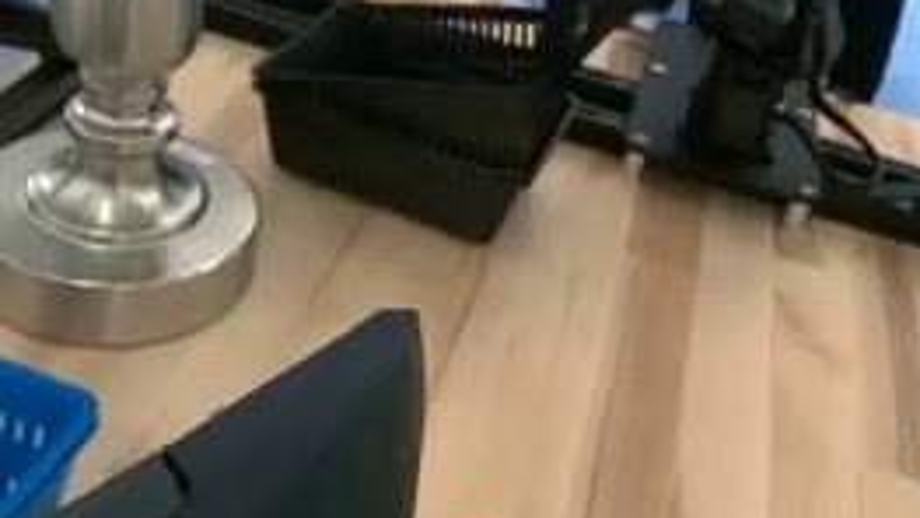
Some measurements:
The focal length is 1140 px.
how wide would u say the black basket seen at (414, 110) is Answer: About 161 mm across.
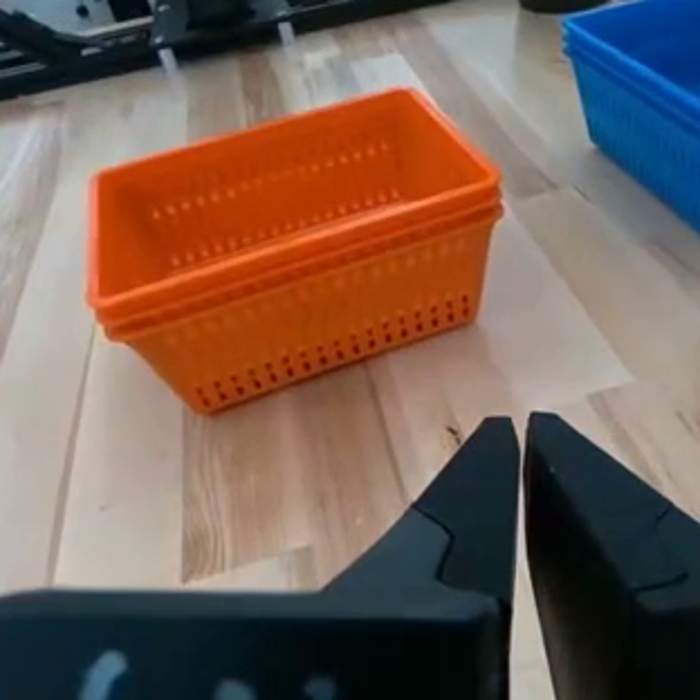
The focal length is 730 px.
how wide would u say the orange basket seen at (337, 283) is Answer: About 149 mm across.
